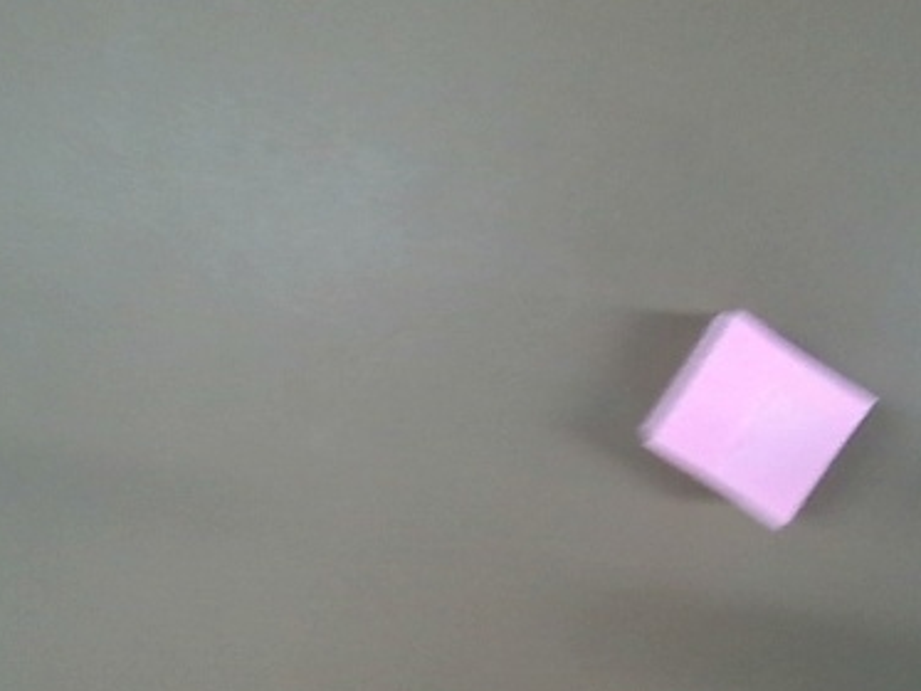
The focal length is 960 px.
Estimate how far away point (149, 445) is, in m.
0.461
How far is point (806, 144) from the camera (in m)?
0.411
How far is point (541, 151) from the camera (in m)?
0.423
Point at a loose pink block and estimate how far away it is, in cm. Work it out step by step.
Position in the image: (759, 415)
Opposite edges: (709, 488), (801, 350)
Span in pixels = √((801 - 709)² + (488 - 350)²) = 166 px
Actual span ≈ 6.3 cm
Depth = focal length · actual span / span in pixels = 960 · 6.3 / 166 = 36.4 cm
